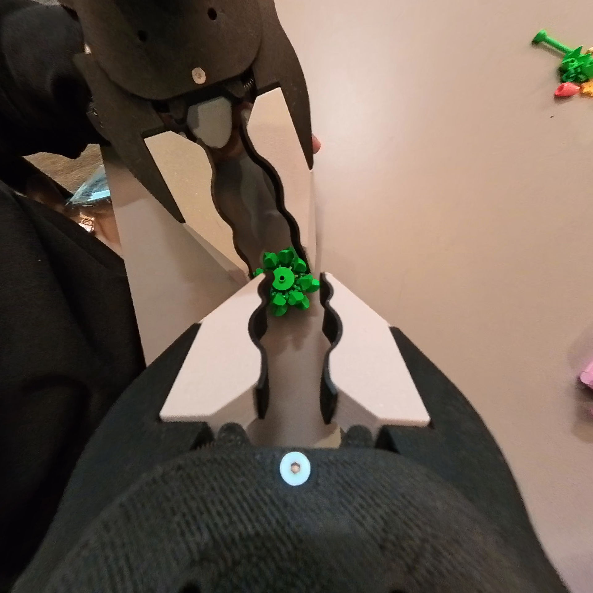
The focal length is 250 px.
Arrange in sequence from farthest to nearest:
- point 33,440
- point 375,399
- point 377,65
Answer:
point 377,65 → point 33,440 → point 375,399

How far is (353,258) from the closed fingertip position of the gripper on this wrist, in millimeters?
63

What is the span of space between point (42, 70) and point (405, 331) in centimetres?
30.9

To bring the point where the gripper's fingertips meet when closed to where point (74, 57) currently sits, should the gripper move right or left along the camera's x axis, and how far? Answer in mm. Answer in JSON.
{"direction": "left", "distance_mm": 91}

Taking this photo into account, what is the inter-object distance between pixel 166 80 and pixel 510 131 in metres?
0.231

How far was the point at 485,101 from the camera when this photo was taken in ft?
0.623

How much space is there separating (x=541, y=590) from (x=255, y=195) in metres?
0.227

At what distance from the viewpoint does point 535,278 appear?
0.573ft

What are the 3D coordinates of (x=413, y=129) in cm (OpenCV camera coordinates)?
(9.2, -13.1, 19.6)

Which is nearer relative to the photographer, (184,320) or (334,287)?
(334,287)

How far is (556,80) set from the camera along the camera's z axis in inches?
7.24

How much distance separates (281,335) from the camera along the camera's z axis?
19.6 centimetres

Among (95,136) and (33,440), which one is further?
(95,136)

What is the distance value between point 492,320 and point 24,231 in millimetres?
341

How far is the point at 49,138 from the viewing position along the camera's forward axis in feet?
0.703

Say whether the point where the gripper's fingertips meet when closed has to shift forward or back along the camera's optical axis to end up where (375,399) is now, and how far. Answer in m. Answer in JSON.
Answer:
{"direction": "back", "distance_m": 0.085}

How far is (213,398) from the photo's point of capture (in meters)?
0.067

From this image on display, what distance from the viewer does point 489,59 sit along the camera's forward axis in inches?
7.57

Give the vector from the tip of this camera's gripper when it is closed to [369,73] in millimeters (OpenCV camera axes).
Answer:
(60, -169, 52)

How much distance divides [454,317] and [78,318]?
0.937ft

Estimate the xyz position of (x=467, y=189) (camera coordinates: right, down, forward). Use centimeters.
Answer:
(12.8, -8.0, 18.6)

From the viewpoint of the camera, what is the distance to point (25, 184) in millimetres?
275

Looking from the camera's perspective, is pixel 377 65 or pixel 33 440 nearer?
pixel 33 440

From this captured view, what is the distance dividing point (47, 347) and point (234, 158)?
199mm

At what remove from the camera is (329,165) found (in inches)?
8.00

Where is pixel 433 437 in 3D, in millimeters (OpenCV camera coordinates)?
(33, 33, 59)

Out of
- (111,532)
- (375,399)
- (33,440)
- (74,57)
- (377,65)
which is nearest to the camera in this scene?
(111,532)
